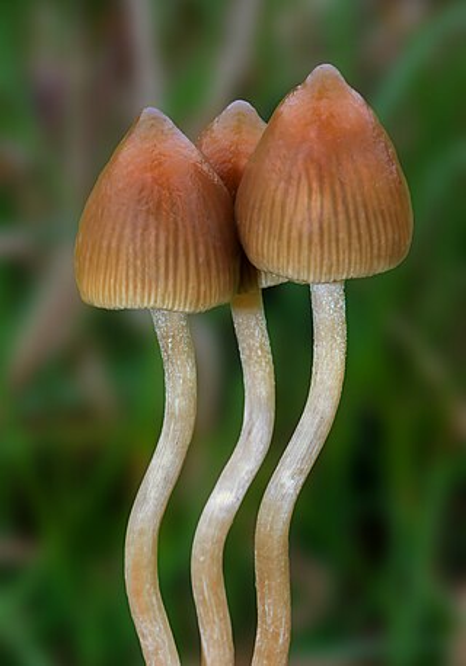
> gripper aperture needed for the conical mushroom cap at (324, 188), in cm? Leave out the unit.
1.2
